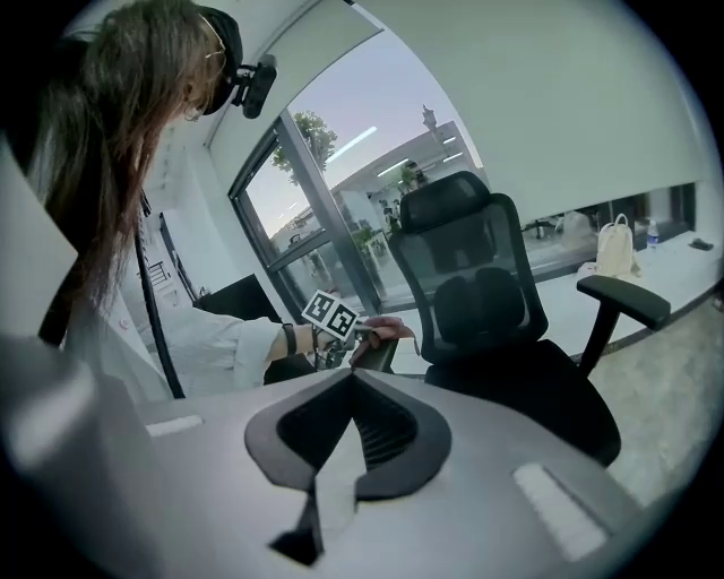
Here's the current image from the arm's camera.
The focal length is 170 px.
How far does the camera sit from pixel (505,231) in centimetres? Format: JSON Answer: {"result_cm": 48.7}
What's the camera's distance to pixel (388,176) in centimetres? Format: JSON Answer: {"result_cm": 85.4}
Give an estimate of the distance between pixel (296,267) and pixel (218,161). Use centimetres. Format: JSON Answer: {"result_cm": 135.6}
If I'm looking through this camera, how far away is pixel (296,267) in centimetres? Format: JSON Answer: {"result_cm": 161.4}
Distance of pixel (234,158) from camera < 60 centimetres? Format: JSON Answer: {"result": false}
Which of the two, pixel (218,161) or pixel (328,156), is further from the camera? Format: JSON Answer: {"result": "pixel (218,161)"}
